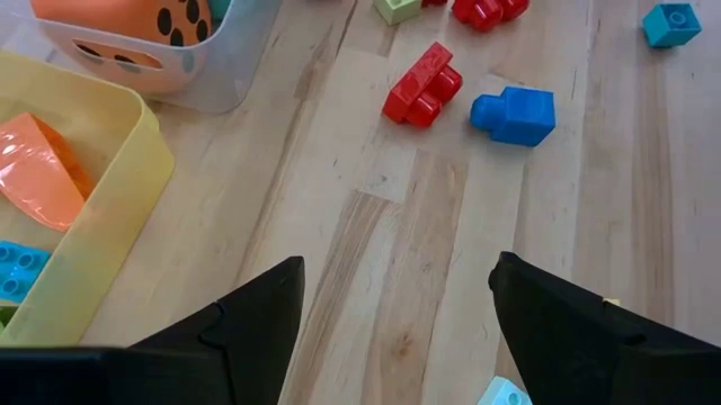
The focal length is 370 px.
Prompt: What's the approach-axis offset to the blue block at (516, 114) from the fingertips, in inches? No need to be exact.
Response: around 7 in

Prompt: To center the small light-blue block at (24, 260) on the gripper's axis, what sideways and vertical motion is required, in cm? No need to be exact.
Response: left: 22 cm / down: 5 cm

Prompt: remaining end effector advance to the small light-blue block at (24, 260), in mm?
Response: around 104 mm

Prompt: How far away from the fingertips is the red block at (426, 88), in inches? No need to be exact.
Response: around 8 in

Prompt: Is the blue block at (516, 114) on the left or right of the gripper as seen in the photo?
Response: right

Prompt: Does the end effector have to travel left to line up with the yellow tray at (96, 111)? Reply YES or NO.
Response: YES

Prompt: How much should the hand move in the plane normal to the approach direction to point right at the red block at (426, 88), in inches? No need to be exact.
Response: right: 1 in / up: 2 in

